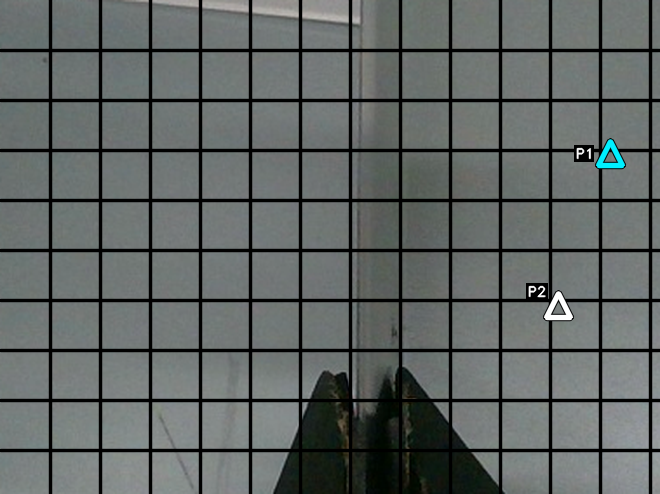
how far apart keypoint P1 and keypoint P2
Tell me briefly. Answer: My estimate is 0.029m.
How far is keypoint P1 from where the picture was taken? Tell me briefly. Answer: Around 0.122m.
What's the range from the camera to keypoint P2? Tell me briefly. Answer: That's 0.113m.
